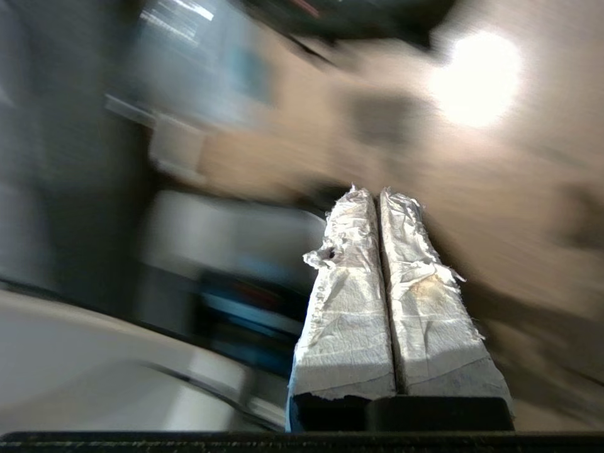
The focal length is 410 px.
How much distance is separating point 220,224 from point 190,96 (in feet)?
1.255

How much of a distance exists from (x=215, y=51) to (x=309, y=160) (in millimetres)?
261

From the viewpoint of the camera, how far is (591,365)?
1.977 feet

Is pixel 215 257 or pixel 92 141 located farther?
pixel 92 141

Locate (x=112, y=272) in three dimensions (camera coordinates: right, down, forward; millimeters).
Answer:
(-396, 96, 886)

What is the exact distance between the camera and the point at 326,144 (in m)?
0.739

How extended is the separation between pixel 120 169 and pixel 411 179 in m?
0.588

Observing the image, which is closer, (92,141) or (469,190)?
(469,190)

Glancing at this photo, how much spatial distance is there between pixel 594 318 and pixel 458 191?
0.288 meters

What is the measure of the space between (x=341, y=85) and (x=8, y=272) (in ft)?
2.082

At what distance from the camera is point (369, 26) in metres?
0.510

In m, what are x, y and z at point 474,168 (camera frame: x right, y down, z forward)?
(0.273, -0.093, 0.619)

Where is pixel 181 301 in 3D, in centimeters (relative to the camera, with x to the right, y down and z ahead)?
(-18.3, 11.4, 63.9)

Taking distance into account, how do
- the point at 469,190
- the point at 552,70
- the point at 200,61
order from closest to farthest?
1. the point at 552,70
2. the point at 469,190
3. the point at 200,61

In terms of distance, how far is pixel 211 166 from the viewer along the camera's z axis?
889mm

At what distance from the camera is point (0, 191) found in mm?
680

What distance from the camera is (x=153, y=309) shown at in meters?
0.676

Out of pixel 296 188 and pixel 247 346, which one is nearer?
pixel 247 346

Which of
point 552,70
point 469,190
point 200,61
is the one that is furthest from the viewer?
point 200,61

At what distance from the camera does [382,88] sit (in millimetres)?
664

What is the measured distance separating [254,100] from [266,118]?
4.0 centimetres

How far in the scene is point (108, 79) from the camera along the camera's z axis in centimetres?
80.4

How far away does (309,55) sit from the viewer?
71.3 centimetres
